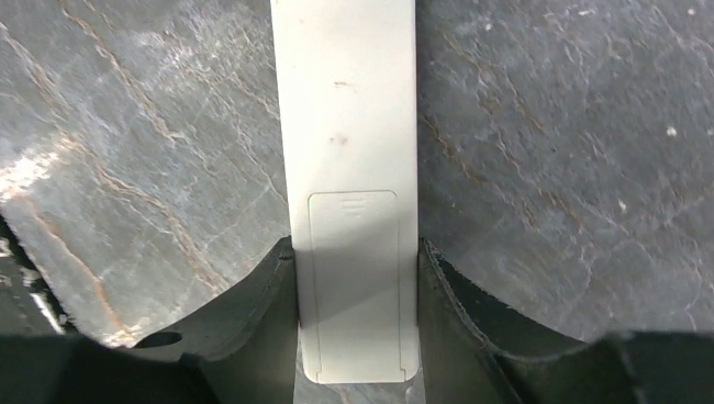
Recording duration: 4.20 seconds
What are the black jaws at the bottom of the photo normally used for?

They are used for gripping and holding objects.

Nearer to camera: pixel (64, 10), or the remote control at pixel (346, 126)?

The remote control at pixel (346, 126)

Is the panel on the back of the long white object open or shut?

The panel is shut.

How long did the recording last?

4.20 seconds

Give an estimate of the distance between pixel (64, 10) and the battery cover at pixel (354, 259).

5 inches

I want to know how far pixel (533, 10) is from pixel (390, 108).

2 inches

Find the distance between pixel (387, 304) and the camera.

5 inches

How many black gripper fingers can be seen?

There are two black gripper fingers.

